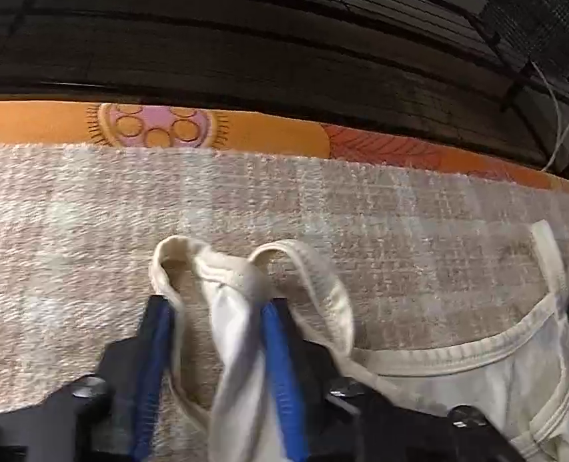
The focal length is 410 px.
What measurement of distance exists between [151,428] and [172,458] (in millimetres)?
35

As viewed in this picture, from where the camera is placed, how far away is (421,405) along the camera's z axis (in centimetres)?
13.1

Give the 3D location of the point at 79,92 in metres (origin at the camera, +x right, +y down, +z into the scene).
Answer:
(-0.304, -0.209, 0.535)

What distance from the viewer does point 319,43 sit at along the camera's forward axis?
84.9 centimetres

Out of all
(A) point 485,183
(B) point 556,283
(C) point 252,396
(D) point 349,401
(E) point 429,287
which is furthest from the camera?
(A) point 485,183

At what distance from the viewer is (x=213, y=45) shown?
28.30 inches

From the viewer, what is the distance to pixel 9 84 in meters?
0.50

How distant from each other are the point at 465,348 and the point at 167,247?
4.80 inches

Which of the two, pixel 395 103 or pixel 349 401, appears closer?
pixel 349 401

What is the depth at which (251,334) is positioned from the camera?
0.12 m

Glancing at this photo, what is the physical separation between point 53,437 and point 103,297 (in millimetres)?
65

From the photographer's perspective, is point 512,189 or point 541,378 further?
point 512,189

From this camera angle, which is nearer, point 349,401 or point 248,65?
point 349,401

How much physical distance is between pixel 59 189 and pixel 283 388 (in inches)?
4.18

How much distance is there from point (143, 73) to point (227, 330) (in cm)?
61.0

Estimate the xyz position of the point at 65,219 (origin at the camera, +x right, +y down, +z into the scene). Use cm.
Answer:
(-7.5, -0.4, 12.7)

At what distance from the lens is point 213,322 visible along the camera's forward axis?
0.12 meters

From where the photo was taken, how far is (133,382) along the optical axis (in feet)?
0.26

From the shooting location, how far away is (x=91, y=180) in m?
0.14

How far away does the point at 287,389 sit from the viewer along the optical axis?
0.09m

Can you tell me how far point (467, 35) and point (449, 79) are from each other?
0.30m

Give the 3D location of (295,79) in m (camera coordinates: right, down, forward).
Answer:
(0.028, -0.291, 0.754)

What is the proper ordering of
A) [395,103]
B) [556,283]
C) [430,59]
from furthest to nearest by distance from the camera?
[430,59]
[395,103]
[556,283]
